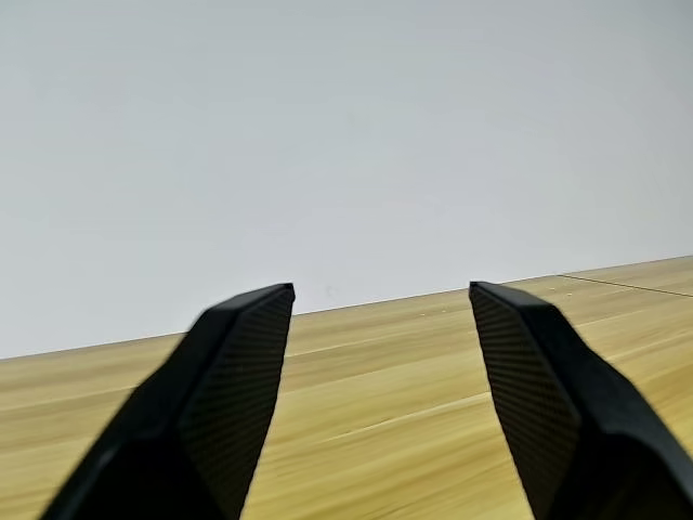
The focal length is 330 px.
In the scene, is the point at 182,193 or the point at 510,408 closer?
the point at 510,408

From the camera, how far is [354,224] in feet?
2.43

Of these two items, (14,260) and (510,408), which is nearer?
(510,408)

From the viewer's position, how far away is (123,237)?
0.64 metres

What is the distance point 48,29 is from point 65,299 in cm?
48.1

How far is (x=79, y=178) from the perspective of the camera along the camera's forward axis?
0.60 metres

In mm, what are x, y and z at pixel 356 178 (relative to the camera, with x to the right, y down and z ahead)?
(2, -219, 725)

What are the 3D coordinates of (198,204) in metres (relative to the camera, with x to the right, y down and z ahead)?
(-0.316, -0.146, 0.659)

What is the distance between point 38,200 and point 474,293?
0.80m

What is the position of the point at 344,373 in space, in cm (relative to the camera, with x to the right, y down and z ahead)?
(-1.6, 13.7, 46.6)

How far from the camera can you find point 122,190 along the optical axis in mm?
624

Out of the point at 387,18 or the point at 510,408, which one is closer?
the point at 510,408

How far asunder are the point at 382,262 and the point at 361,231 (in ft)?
0.30

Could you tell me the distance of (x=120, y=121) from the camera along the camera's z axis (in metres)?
0.60

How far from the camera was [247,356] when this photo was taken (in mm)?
70

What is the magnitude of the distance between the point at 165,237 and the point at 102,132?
212mm

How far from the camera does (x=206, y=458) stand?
0.06m

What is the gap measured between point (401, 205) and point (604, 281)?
22.23 inches

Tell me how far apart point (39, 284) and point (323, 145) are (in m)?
0.61

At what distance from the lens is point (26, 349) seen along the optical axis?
24.48 inches

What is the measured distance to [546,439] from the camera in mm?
61
